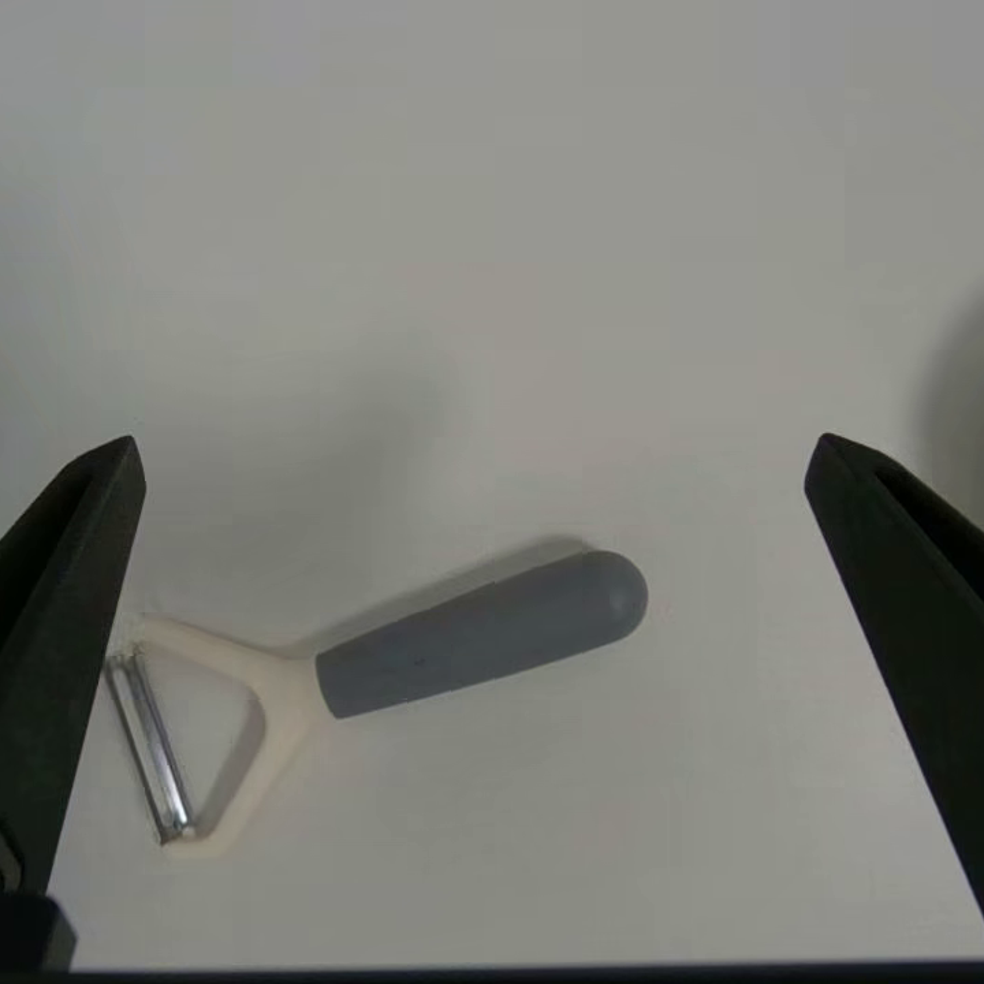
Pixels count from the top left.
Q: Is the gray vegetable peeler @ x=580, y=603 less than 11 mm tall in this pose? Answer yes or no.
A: No.
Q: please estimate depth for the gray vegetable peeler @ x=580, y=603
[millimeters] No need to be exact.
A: Around 215 mm.
